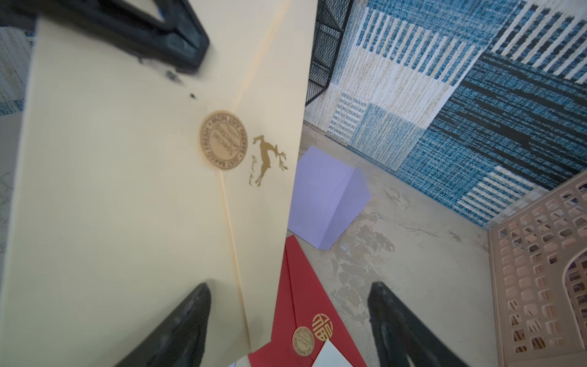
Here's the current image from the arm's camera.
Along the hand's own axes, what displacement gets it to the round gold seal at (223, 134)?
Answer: Left: 3.2 cm, up: 6.4 cm, forward: 3.1 cm
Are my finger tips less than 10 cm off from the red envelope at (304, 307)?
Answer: No
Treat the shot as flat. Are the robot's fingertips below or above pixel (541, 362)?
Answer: Above
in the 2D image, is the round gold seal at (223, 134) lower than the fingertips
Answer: No
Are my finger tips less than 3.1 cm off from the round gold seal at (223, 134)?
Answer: No
